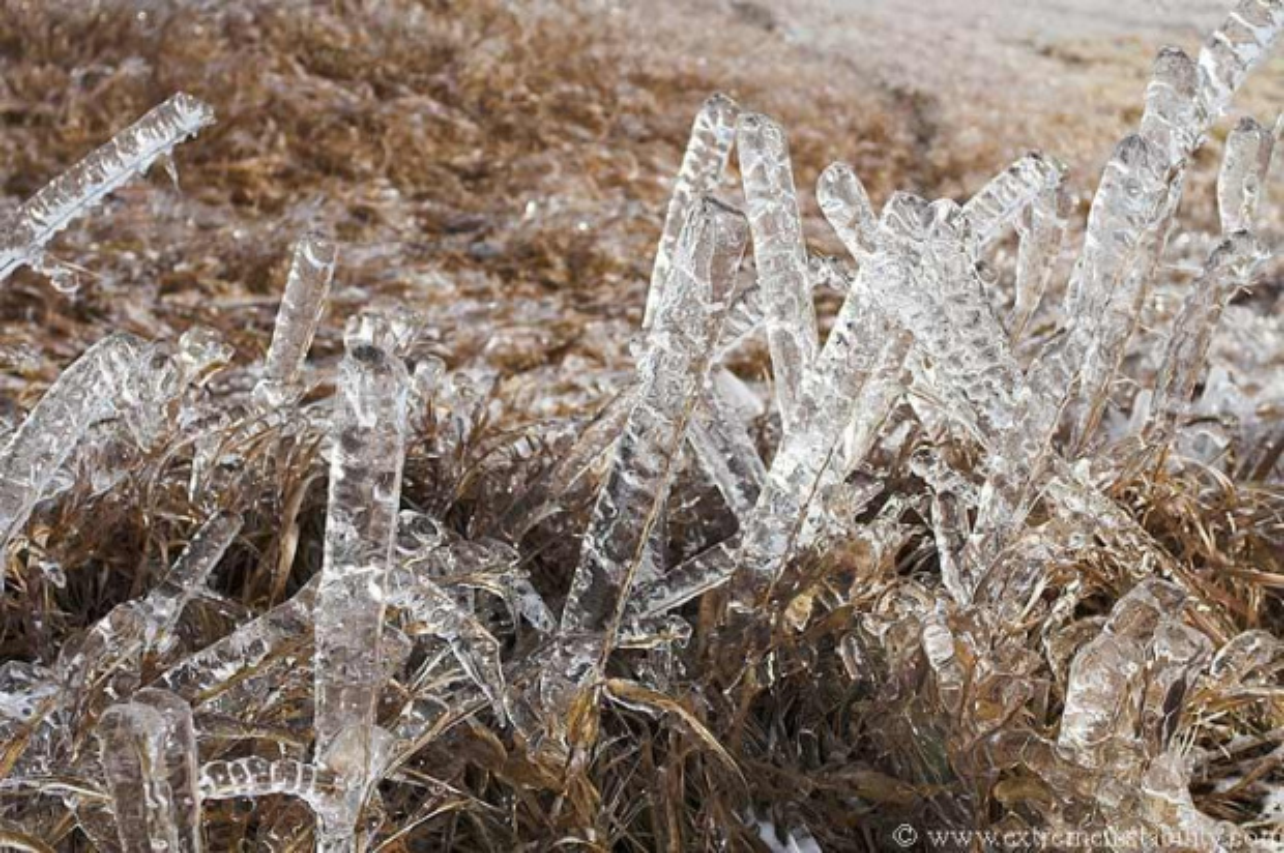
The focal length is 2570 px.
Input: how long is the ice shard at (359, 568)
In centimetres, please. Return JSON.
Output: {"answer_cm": 12.0}
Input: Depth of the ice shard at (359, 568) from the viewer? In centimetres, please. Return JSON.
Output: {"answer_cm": 62.0}
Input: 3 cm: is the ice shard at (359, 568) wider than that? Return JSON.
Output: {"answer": false}
